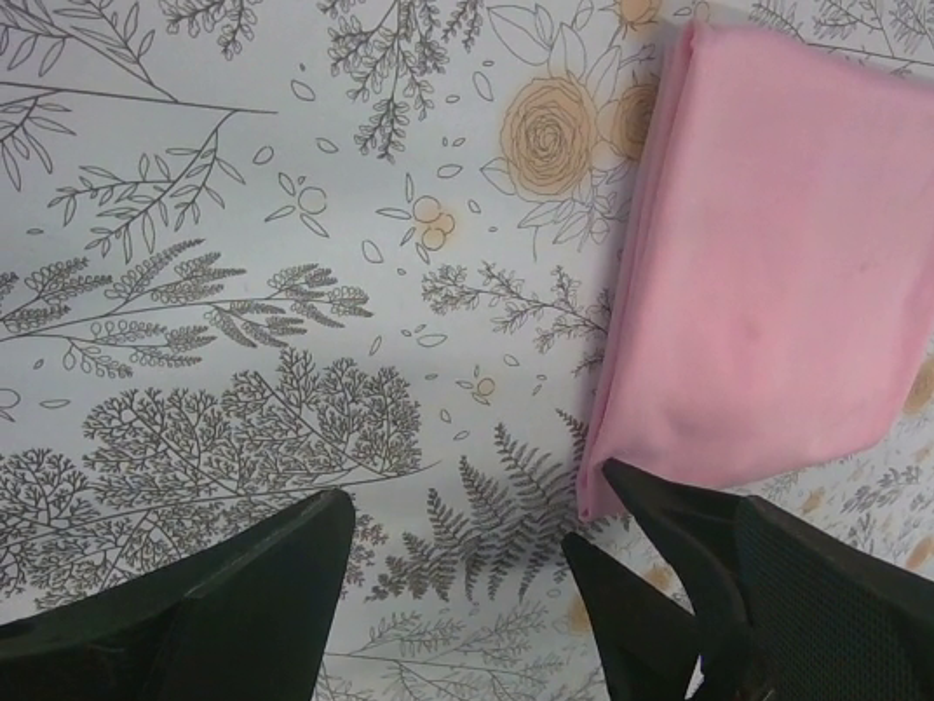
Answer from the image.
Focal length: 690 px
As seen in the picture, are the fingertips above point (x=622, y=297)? No
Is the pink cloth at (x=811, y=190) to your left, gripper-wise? No
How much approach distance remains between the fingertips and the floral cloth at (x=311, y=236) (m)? 0.092m
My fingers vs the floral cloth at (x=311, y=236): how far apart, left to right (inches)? Left 2.7in
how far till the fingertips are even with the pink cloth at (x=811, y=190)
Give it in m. 0.191m
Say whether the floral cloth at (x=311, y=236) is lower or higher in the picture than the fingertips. Higher
